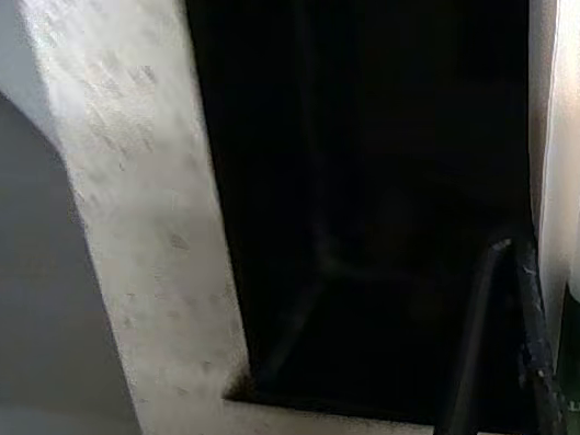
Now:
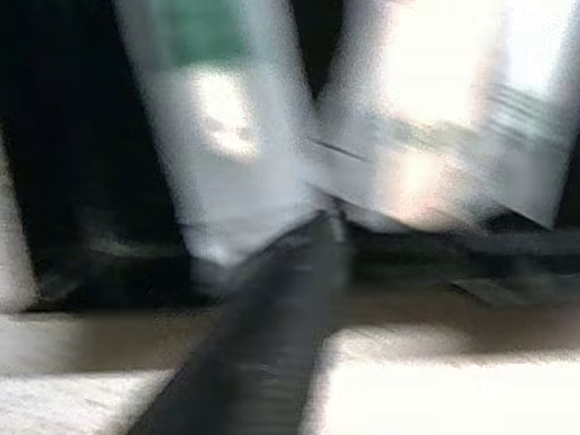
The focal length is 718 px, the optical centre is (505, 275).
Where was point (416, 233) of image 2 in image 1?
out of view
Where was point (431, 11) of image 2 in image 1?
out of view
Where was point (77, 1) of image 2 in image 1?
out of view
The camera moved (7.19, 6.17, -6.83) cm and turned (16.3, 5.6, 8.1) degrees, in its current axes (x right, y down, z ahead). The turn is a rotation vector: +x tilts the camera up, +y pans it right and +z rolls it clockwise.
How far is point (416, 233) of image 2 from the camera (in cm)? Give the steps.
Match in image 1: out of view, so can't triangulate
Estimated depth: about 22.7 cm
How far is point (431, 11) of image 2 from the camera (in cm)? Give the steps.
Match in image 1: out of view, so can't triangulate
Estimated depth: about 19.8 cm
